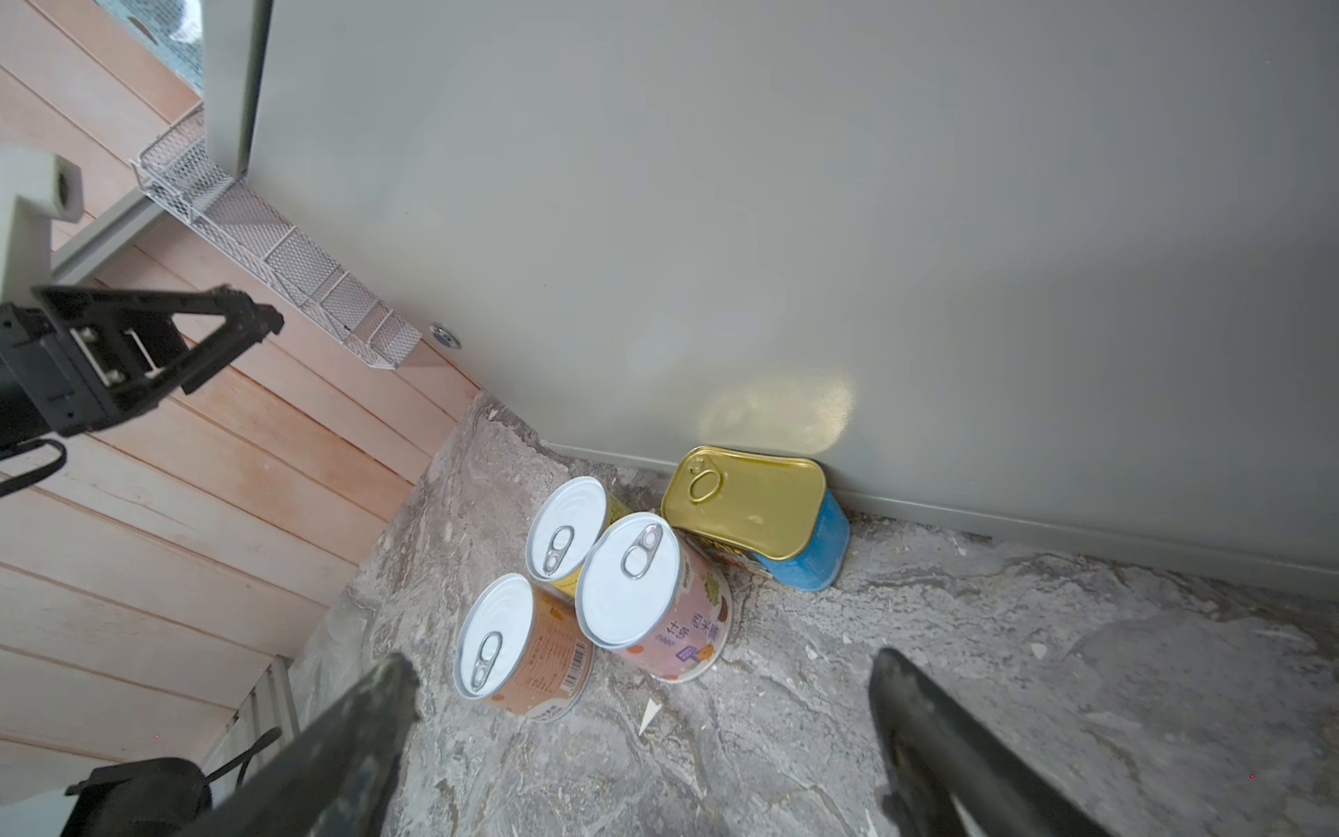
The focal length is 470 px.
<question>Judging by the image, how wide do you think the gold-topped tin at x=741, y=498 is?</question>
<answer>Looks like 5.3 cm.</answer>
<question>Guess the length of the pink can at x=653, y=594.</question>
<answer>I'd put the pink can at x=653, y=594 at 9.5 cm.</answer>
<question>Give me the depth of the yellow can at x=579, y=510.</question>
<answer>33.5 cm.</answer>
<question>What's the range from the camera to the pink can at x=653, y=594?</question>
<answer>25.3 cm.</answer>
